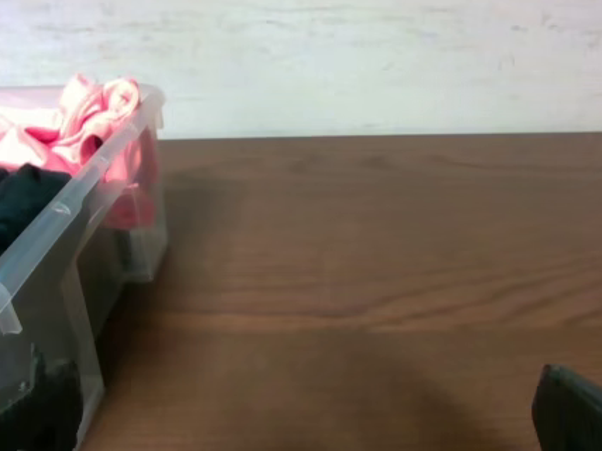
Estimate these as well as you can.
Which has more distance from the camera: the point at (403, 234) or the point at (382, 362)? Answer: The point at (403, 234) is farther.
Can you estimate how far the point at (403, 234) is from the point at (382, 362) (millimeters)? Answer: approx 154mm
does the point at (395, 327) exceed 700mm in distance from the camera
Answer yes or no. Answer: No.
